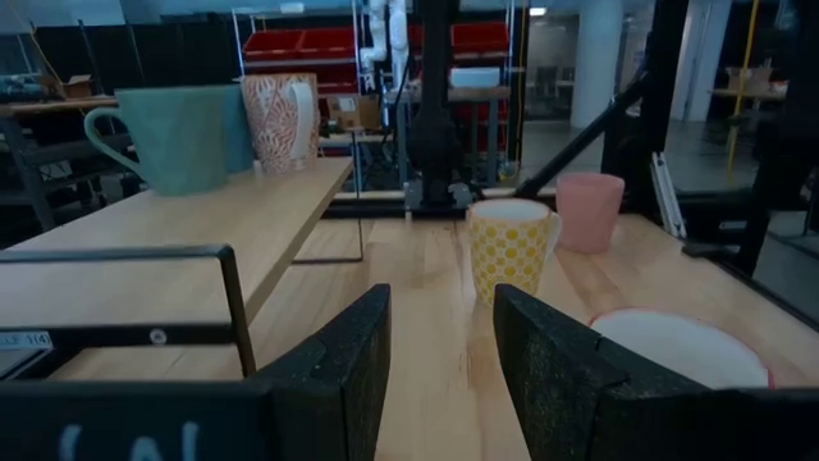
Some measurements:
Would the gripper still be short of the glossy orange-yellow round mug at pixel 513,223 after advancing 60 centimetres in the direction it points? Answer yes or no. no
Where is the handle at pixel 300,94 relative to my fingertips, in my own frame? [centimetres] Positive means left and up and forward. (13.7, 4.5, 38.8)
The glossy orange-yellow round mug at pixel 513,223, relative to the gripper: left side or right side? right
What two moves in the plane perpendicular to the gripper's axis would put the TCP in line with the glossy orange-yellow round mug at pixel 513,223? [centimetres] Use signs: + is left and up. (-9.1, -7.7)
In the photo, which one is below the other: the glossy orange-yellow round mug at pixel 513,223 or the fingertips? the fingertips
